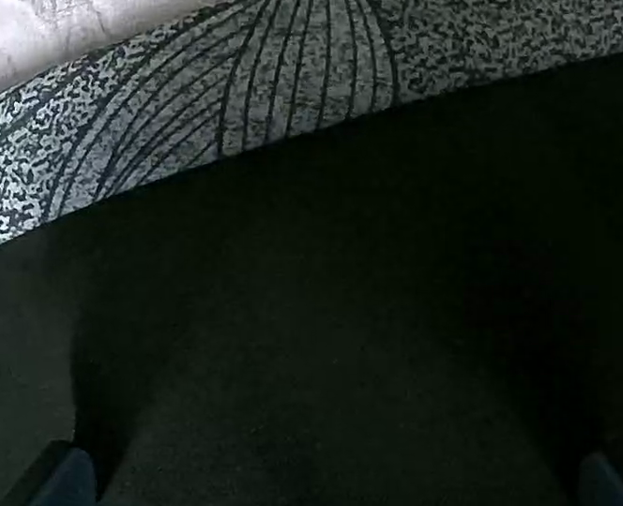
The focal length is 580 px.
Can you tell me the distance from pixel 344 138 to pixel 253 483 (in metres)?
0.073

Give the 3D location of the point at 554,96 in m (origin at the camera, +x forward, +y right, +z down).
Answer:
(0.119, 0.054, -0.036)

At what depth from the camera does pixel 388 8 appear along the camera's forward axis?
0.381 ft

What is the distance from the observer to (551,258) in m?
0.114

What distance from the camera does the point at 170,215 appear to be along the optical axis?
0.391ft

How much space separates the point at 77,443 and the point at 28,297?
0.033 m

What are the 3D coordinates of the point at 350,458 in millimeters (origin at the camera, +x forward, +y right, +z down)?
(110, 8, 41)

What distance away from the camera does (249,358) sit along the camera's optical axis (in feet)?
0.375

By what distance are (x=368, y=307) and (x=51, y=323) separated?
68mm

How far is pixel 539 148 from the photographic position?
0.117 metres

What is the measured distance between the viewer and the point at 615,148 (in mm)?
117

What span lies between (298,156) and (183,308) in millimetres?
39

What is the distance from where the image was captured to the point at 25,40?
0.378 ft

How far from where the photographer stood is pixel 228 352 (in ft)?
0.376

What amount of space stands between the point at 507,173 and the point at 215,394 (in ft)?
0.249

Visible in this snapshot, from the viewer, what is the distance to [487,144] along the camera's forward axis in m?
0.117

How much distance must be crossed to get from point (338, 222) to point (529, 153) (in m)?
0.044

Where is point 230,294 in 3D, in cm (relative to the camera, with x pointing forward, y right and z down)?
(11.7, -1.7, 0.8)
